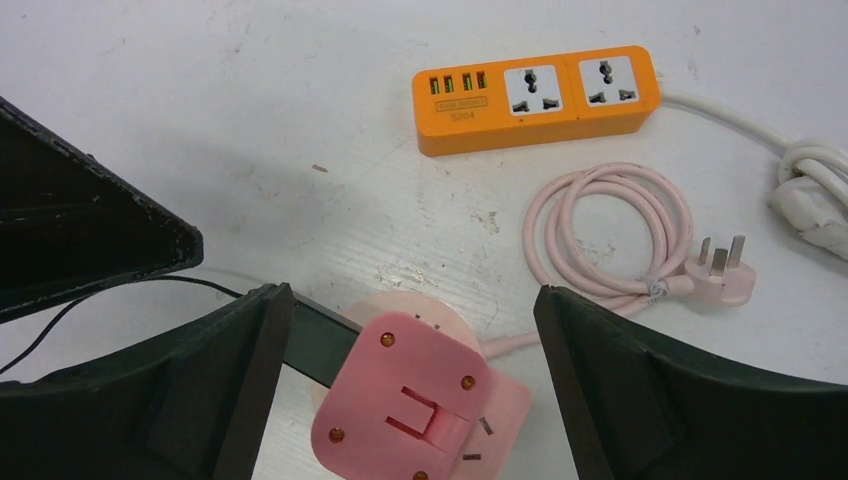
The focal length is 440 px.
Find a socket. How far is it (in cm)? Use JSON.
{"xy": [406, 395], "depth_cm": 16.6}
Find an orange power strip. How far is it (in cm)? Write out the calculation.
Pixel: (536, 95)
Edge pixels: (415, 114), (658, 85)
Apparent size = sqrt((658 - 415)**2 + (114 - 85)**2) = 245 px
Actual size ~ 15.8 cm
Distance from the camera = focal length * actual size / apparent size = 440 * 15.8 / 245 = 28.4 cm
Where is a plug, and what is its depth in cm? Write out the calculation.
Pixel: (320, 345)
Edge pixels: (298, 370), (329, 310)
Apparent size = sqrt((329 - 298)**2 + (370 - 310)**2) = 68 px
Actual size ~ 3.2 cm
Distance from the camera = focal length * actual size / apparent size = 440 * 3.2 / 68 = 20.7 cm
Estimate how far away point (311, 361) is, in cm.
20.7
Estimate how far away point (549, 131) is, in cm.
28.8
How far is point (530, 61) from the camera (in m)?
0.285
